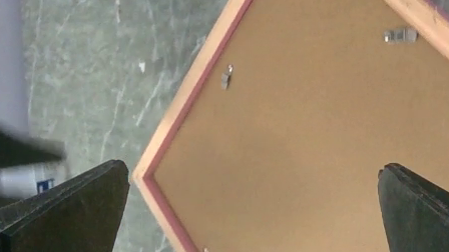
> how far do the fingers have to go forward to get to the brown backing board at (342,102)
Approximately 12.7 centimetres.
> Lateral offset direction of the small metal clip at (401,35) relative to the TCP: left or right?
Right.
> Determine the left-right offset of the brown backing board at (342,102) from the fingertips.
Right 5.7 centimetres.
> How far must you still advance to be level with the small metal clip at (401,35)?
Approximately 13.9 centimetres.
